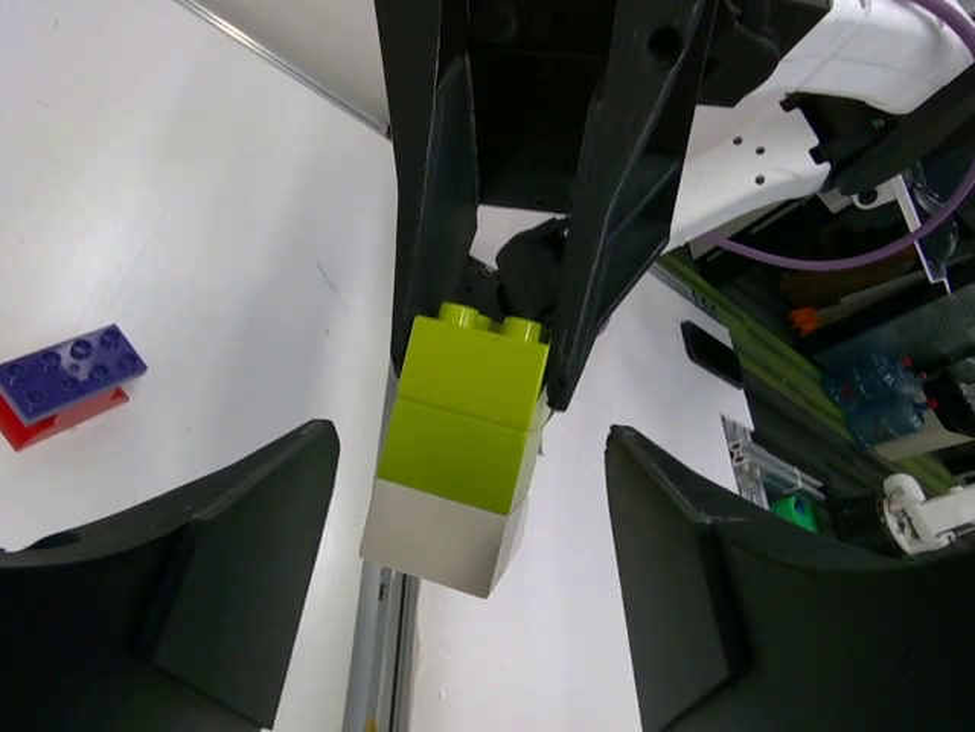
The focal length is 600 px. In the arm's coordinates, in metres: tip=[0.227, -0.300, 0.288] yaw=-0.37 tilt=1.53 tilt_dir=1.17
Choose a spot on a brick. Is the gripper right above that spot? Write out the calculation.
Brick: at (473, 397)
Spot straight below the gripper: (463, 438)
Offset right in the picture ≈ -0.009 m
Offset up in the picture ≈ 0.000 m
Picture right, in the arm's axes = (cos(yaw), sin(yaw)) = (cos(-0.37), sin(-0.37)) = (0.932, -0.362)
Picture up, in the arm's axes = (-sin(yaw), cos(yaw)) = (0.362, 0.932)
Move = offset right × picture right + offset up × picture up = -0.009 × (0.932, -0.362) + 0.000 × (0.362, 0.932) = (-0.008, 0.003) m
Target = tip + move = (0.227, -0.300) + (-0.008, 0.003) = (0.219, -0.297) m
Distance to move = √((-0.008)² + 0.003²) = 0.009 m
Lined up (within 0.02 m)? 0.009 < 0.02, so yes
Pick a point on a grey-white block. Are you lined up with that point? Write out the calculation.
Grey-white block: at (442, 534)
Spot straight below the gripper: (463, 438)
Offset right in the picture ≈ -0.003 m
Offset up in the picture ≈ -0.025 m
Picture right, in the arm's axes = (cos(yaw), sin(yaw)) = (cos(-0.37), sin(-0.37)) = (0.932, -0.362)
Picture up, in the arm's axes = (-sin(yaw), cos(yaw)) = (0.362, 0.932)
Move = offset right × picture right + offset up × picture up = -0.003 × (0.932, -0.362) + (-0.025) × (0.362, 0.932) = (-0.012, -0.022) m
Target = tip + move = (0.227, -0.300) + (-0.012, -0.022) = (0.215, -0.322) m
Distance to move = √((-0.012)² + (-0.022)²) = 0.025 m
Lined up (within 0.02 m)? 0.025 ≥ 0.02, so no
